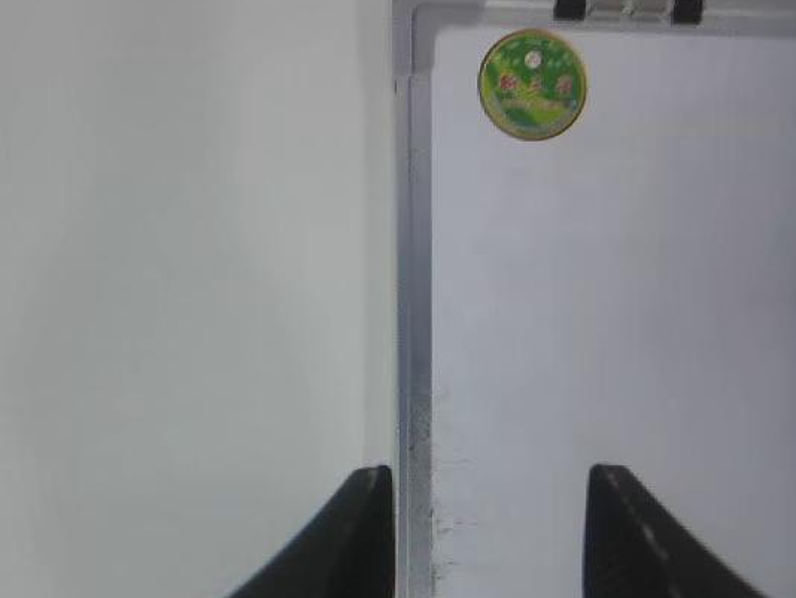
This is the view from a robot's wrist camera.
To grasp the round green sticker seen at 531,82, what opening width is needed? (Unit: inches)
2.1 inches.
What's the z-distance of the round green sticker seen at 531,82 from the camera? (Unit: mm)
367 millimeters.
